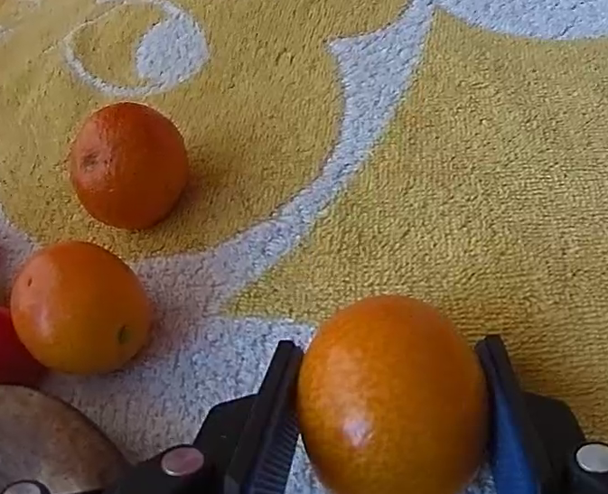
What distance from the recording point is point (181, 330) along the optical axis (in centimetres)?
15.2

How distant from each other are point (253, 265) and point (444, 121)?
0.074 metres

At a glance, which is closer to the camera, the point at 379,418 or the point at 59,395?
the point at 379,418

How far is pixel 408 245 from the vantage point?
14.6cm

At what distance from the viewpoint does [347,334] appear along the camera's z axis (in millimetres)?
100

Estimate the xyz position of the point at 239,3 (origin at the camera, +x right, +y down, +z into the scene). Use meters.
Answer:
(-0.032, -0.111, 0.238)

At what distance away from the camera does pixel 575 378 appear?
0.365ft

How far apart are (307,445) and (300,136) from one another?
0.364 ft

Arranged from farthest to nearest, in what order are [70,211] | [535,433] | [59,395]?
[70,211]
[59,395]
[535,433]

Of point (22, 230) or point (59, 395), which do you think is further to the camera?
point (22, 230)

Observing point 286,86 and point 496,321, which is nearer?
point 496,321

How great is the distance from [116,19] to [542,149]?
0.228 meters

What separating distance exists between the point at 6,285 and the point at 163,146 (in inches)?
3.33

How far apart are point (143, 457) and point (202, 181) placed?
0.092 metres

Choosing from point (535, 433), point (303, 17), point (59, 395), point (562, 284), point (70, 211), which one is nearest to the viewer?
point (535, 433)

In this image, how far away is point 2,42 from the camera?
0.320 meters

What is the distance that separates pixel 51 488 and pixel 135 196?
3.46 inches

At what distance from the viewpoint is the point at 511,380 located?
0.313 feet

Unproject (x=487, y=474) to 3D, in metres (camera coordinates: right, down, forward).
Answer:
(0.037, 0.049, 0.106)

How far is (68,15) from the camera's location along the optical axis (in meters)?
0.303

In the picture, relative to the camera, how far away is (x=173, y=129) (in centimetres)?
17.0

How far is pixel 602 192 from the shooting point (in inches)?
5.35

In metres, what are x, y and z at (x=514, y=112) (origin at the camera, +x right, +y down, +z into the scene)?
(0.065, -0.042, 0.162)
